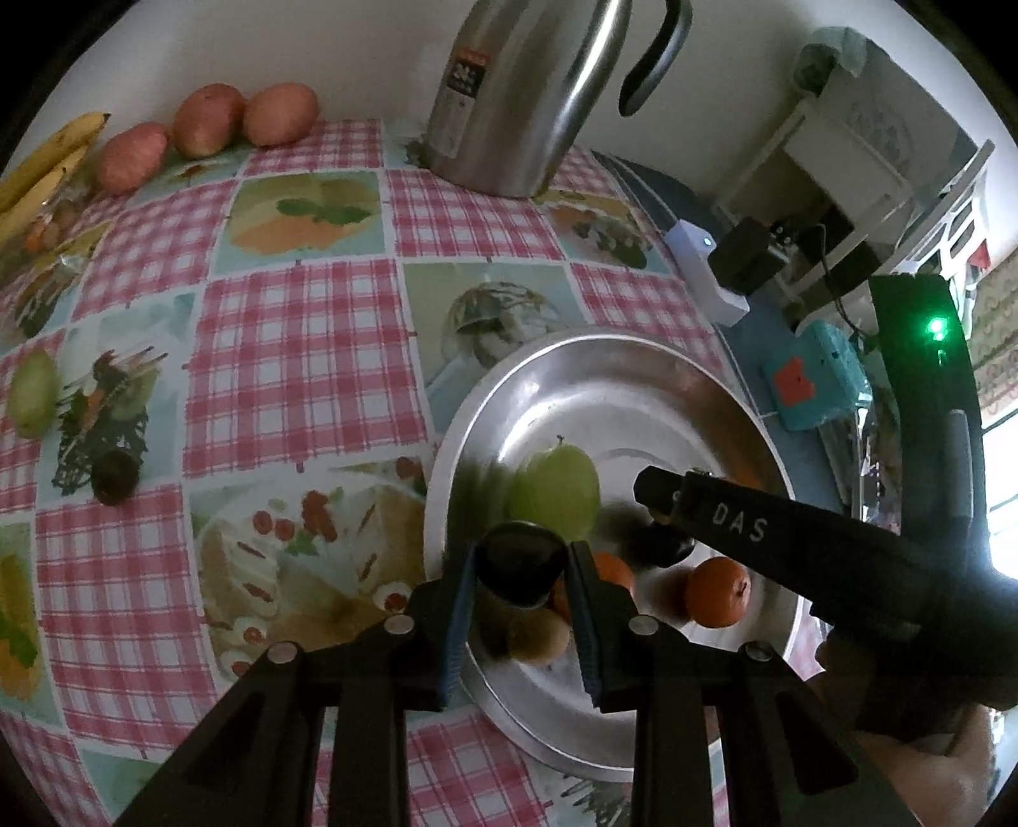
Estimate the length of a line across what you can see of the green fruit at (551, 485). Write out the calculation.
Physical size ≈ 3.8 cm
Endpoints: (517, 471), (599, 506)
Size in pixels = √((599 − 517)² + (506 − 471)²) = 89 px
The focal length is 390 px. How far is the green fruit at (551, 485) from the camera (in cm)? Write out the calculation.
Distance from the camera = focal length × physical size ÷ size in pixels = 390 × 3.8 ÷ 89 = 16.7 cm
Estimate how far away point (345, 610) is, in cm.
14.1
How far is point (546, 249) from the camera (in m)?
0.264
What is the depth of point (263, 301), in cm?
17.4
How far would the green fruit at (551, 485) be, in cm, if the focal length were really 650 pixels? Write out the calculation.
Distance from the camera = focal length × physical size ÷ size in pixels = 650 × 3.8 ÷ 89 = 27.8 cm
